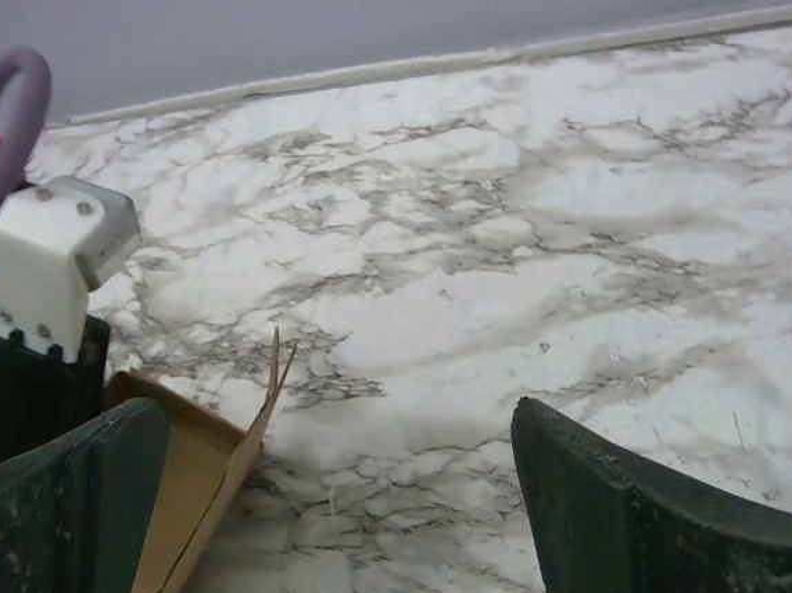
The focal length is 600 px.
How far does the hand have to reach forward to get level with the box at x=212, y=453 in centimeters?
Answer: 10.5
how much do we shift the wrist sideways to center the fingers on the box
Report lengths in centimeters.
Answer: left 8.5
